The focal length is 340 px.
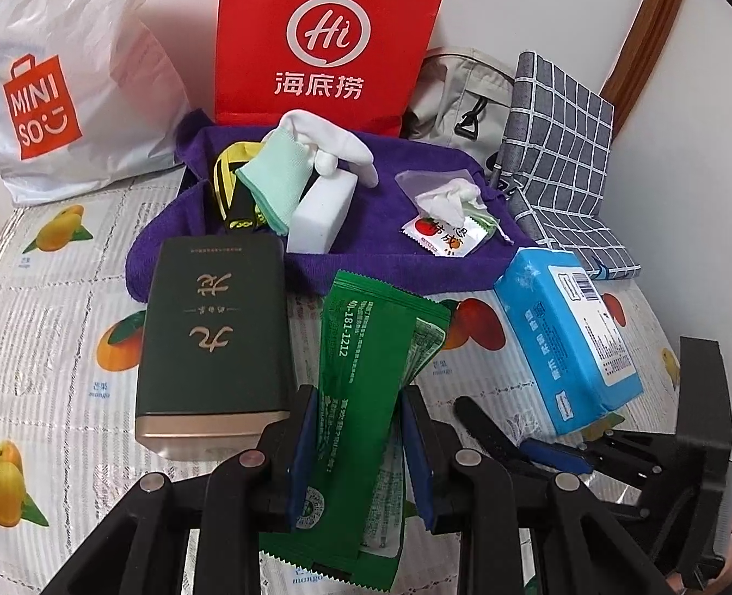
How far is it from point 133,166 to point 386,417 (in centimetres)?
33.1

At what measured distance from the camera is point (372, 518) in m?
0.094

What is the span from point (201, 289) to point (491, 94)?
0.410 m

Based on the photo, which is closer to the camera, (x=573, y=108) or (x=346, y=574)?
(x=346, y=574)

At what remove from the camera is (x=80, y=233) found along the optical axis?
0.738 feet

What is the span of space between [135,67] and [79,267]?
0.598 feet

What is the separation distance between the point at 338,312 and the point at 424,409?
5.5 cm

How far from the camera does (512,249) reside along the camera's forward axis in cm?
31.6

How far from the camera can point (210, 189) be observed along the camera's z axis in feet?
0.818

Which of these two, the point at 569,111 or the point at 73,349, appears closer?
the point at 73,349

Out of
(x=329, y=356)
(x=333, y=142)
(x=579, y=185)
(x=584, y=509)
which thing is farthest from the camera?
(x=579, y=185)

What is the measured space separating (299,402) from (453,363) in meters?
0.170

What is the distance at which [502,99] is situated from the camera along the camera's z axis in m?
0.358

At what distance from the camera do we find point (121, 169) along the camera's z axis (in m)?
0.248

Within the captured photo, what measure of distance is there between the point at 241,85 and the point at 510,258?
0.325 meters

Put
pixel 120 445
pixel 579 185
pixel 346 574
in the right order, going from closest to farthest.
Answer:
pixel 346 574 → pixel 120 445 → pixel 579 185

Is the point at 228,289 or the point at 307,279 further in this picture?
the point at 307,279

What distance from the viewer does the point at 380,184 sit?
36.1 centimetres

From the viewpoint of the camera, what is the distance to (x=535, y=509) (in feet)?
0.205

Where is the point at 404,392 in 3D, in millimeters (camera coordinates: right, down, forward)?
(14, 34, 116)

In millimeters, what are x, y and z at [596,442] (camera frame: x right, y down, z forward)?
(167, 102, 182)

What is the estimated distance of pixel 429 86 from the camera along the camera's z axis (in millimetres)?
374

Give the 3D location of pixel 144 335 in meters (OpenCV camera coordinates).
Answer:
(-0.110, 0.018, 0.139)
